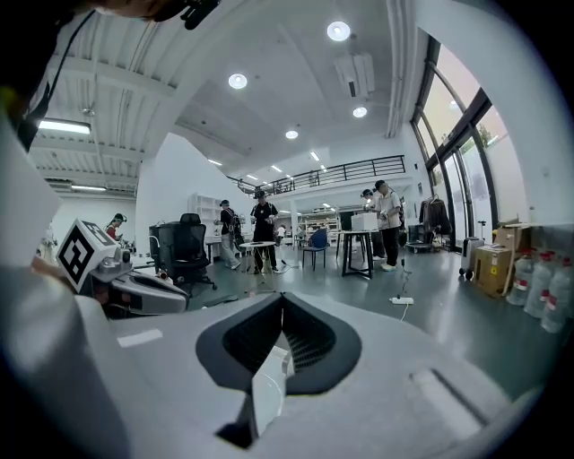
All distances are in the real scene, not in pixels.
line length pixel [191, 194] to pixel [235, 125]: 430 cm
pixel [311, 265] / pixel [291, 135] distance: 510 cm
larger camera distance pixel [381, 130] or pixel [191, 194]: pixel [381, 130]
